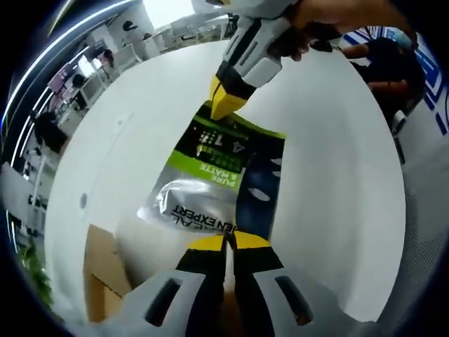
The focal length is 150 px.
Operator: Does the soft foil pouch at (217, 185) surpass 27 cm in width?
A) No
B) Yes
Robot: A
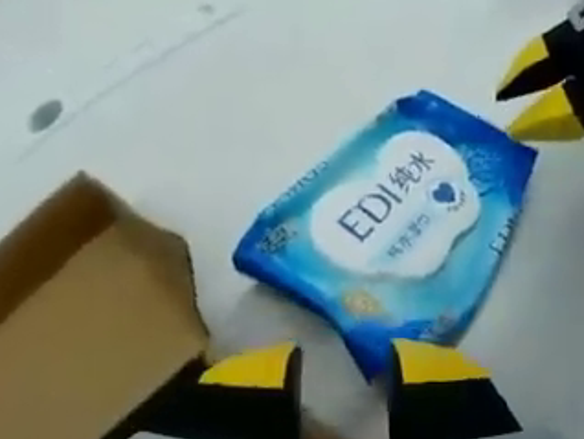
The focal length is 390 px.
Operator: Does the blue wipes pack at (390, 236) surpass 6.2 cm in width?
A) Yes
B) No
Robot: A
